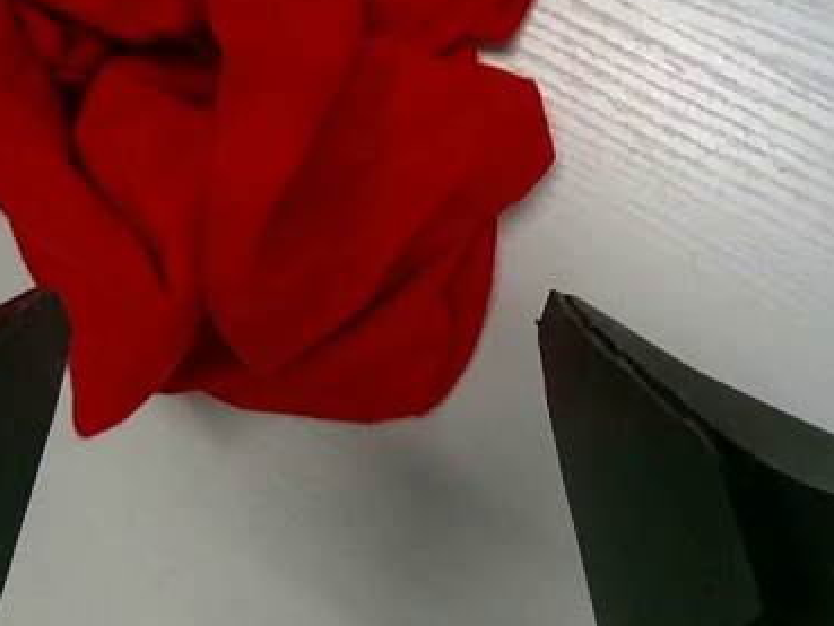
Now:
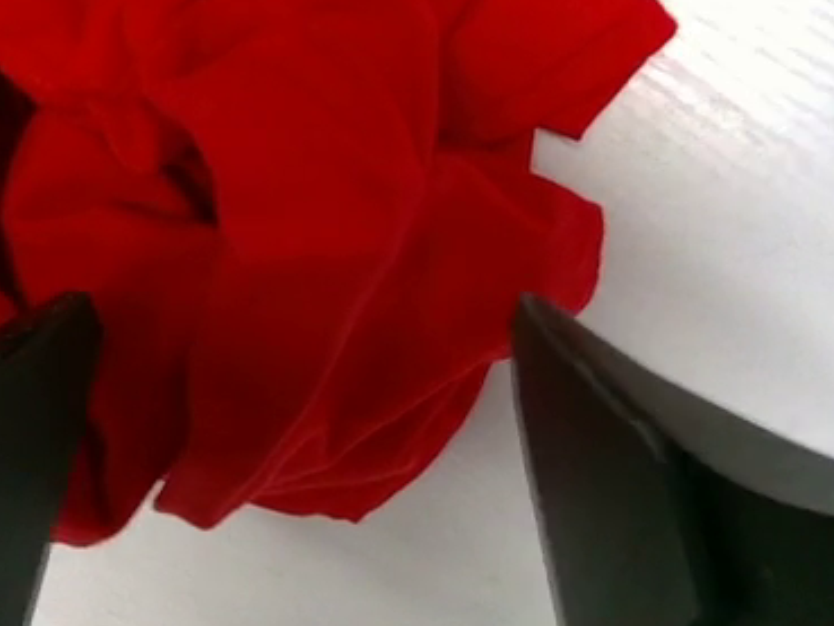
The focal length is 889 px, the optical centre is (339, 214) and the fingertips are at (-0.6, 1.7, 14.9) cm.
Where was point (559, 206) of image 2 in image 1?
[495, 82]
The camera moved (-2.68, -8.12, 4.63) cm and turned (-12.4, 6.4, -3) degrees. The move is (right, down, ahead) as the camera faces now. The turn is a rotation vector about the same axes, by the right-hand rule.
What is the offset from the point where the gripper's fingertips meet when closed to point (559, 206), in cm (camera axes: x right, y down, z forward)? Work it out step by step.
In image 1: (495, 82)
Lens distortion: small
Corrected for the turn = (495, 82) rotated by (12.4, -6.4, 3) degrees = (412, -115)
Parallax in y = -115 - 206 = -321 px
Pixels from centre = -115 - 214 = -329 px
Depth = (focal length * move down - pixels from centre * move ahead) / parallax = (889 * (-8.12) - (-329) * 4.63) / (-321) = (-7218.68 - (-1523.27)) / (-321) = -5695.41 / (-321) = 17.7 cm
Right of the camera = (x - centre x) * depth / focal length = (559 - 339) * 17.7 / 889 = 4.4 cm
Down from the camera = (y - centre y) * depth / focal length = (206 - 214) * 17.7 / 889 = -0.2 cm
From the fingertips = (right, down, depth) - fingertips = (4.4, -0.2, 17.7) - (-0.6, 1.7, 14.9) = (5.0, -1.9, 2.8) cm
Between the fingers? no
